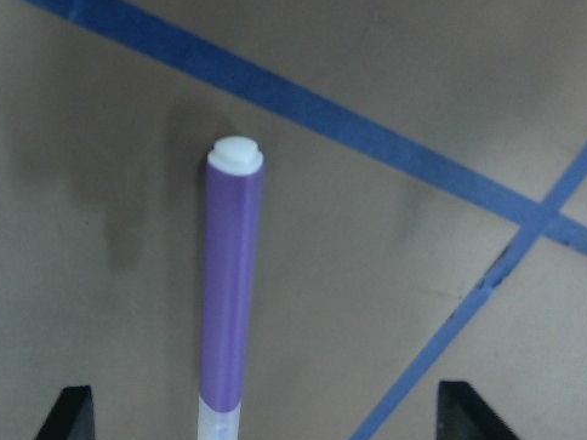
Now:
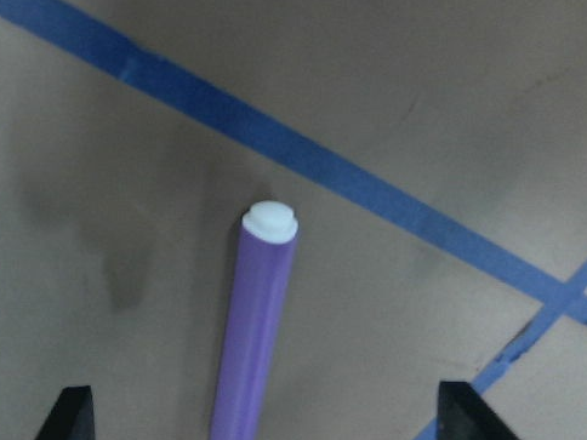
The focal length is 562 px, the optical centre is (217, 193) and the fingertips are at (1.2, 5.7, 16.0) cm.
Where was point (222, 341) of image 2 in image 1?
[201, 282]
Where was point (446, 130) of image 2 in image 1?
[404, 51]
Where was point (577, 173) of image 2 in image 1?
[541, 89]
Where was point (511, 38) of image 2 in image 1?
out of view
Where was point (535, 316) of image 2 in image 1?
[513, 240]
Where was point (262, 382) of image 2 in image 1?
[245, 320]
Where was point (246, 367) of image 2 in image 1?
[227, 305]
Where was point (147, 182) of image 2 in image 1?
[108, 125]
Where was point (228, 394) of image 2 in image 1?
[212, 334]
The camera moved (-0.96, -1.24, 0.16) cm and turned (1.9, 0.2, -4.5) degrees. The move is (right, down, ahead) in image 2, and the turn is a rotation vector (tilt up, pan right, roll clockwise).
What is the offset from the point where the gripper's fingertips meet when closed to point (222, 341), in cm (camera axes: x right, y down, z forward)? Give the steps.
Match in image 1: (201, 282)
Lens distortion: small
With the camera's turn undone = (201, 282) rotated by (-1.9, -0.2, 4.5) degrees = (191, 300)
Shift in y = 300 - 341 = -41 px
Pixels from centre = 300 - 193 = 107 px
Depth = (focal length * move down - pixels from centre * move ahead) / shift = (562 * (-1.24) - 107 * 0.16) / (-41) = (-696.88 - 17.12) / (-41) = -714 / (-41) = 17.4 cm
Right of the camera = (x - centre x) * depth / focal length = (222 - 217) * 17.4 / 562 = 0.2 cm
Down from the camera = (y - centre y) * depth / focal length = (341 - 193) * 17.4 / 562 = 4.6 cm
From the fingertips = (right, down, depth) - fingertips = (0.2, 4.6, 17.4) - (1.2, 5.7, 16.0) = (-1.0, -1.1, 1.4) cm
Is that point where the fingertips would close? maybe
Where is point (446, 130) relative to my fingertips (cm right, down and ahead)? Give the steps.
Match in image 1: (404, 51)
Lens distortion: small
With the camera's turn undone = (404, 51) rotated by (-1.9, -0.2, 4.5) degrees = (410, 86)
Shift in y = 86 - 130 = -44 px
Pixels from centre = 86 - 193 = -107 px
Depth = (focal length * move down - pixels from centre * move ahead) / shift = (562 * (-1.24) - (-107) * 0.16) / (-44) = (-696.88 - (-17.12)) / (-44) = -679.76 / (-44) = 15.4 cm
Right of the camera = (x - centre x) * depth / focal length = (446 - 217) * 15.4 / 562 = 6.3 cm
Down from the camera = (y - centre y) * depth / focal length = (130 - 193) * 15.4 / 562 = -1.7 cm
From the fingertips = (right, down, depth) - fingertips = (6.3, -1.7, 15.4) - (1.2, 5.7, 16.0) = (5.1, -7.4, -0.6) cm
Is that point where the fingertips would close? no
